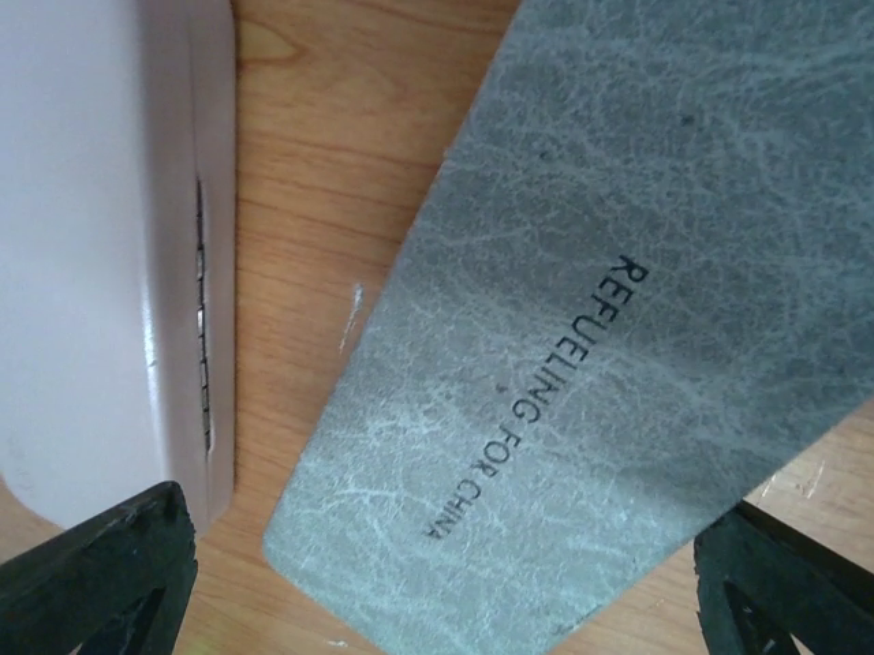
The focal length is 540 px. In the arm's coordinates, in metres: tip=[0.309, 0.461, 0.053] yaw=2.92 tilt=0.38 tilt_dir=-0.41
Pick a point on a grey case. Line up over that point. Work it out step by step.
Grey case: pixel (623, 314)
Going straight down, the gripper lands at: (451, 494)
Error right in the image ~ 0.025 m
Error up in the image ~ 0.039 m
Image right, in the arm's axes = (cos(yaw), sin(yaw)) = (cos(2.92), sin(2.92)) = (-0.976, 0.220)
Image up, in the arm's axes = (-sin(yaw), cos(yaw)) = (-0.220, -0.976)
Move = error right * image right + error up * image up = 0.025 * (-0.976, 0.220) + 0.039 * (-0.220, -0.976) = (-0.033, -0.033) m
Goal = tip + move = (0.309, 0.461) + (-0.033, -0.033) = (0.276, 0.428) m
Distance to move = sqrt((-0.033)**2 + (-0.033)**2) = 0.047 m
Lined up before the move (within 0.02 m)? 0.047 >= 0.02, so no
